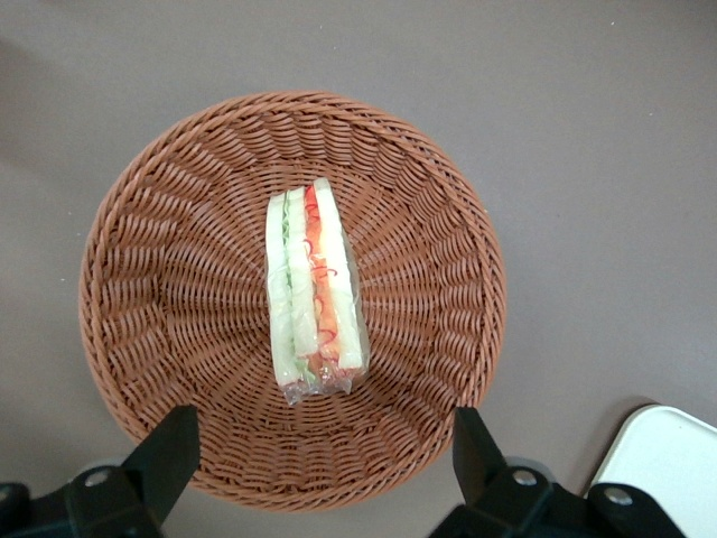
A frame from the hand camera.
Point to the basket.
x=168, y=291
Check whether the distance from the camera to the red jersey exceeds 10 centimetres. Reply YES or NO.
not in frame
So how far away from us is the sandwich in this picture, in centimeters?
25.6
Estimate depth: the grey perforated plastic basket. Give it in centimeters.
not in frame
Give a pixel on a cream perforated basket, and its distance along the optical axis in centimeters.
can't see any cream perforated basket
